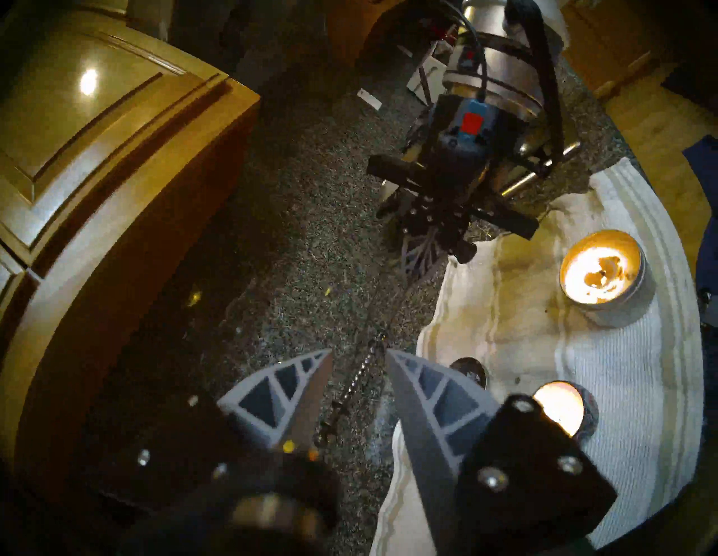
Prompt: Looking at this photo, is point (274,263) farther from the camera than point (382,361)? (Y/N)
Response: Y

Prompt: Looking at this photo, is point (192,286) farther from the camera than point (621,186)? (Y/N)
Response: Y

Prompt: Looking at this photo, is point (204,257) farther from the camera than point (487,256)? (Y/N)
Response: Y

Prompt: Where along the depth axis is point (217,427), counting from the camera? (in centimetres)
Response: I'd estimate 6.5 cm.

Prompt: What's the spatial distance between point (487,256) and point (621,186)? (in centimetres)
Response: Best guess: 20.8 cm.

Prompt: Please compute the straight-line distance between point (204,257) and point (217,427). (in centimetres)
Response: About 60.2 cm apart.

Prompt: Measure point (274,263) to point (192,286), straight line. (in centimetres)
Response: approx 19.0 cm

